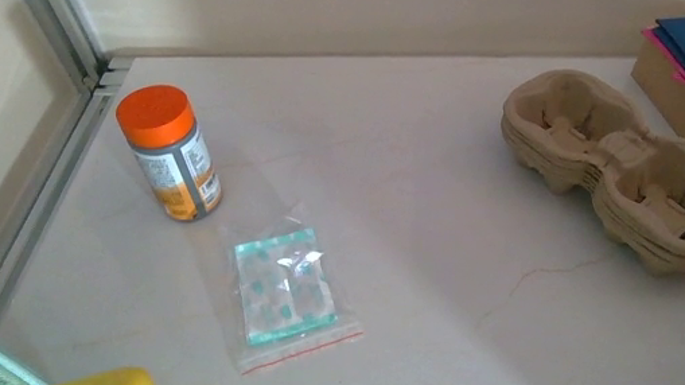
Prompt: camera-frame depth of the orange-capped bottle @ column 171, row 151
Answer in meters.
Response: About 0.394 m from the camera.

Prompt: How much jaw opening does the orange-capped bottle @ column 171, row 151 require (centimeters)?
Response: roughly 5.0 cm

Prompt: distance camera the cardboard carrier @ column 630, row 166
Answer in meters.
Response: Roughly 0.420 m from the viewpoint.

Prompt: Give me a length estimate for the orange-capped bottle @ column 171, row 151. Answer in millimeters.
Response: Maybe 116 mm.

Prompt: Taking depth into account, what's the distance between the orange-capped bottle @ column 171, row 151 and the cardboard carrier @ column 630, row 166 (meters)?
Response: Around 0.355 m, point to point.

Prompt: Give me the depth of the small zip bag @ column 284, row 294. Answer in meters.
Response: Maybe 0.411 m.

